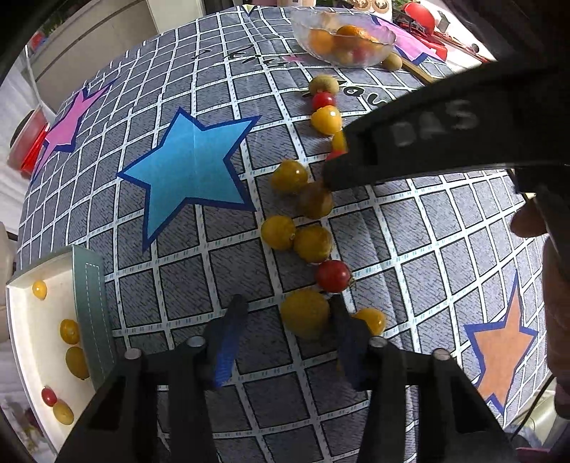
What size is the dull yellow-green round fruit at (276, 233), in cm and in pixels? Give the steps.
Actual size ≈ 1.9 cm
Opposite edges: (273, 248), (281, 215)
Size in pixels = √((281 − 273)² + (248 − 215)²) = 34 px
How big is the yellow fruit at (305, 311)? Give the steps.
Actual size ≈ 2.5 cm
Opposite edges: (292, 332), (318, 292)
Size in pixels = √((318 − 292)² + (332 − 292)²) = 48 px
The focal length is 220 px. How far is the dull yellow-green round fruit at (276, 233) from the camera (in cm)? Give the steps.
Depth = focal length × actual size / size in pixels = 220 × 1.9 / 34 = 12.3 cm
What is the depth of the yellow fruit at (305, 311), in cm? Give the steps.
Depth = focal length × actual size / size in pixels = 220 × 2.5 / 48 = 11.5 cm
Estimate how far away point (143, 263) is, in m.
0.126
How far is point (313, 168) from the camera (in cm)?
14.3
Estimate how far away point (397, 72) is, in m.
0.183
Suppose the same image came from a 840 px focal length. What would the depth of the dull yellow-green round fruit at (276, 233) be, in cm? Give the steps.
Depth = focal length × actual size / size in pixels = 840 × 1.9 / 34 = 46.9 cm
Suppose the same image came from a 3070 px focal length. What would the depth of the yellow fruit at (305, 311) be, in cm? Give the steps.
Depth = focal length × actual size / size in pixels = 3070 × 2.5 / 48 = 159.9 cm
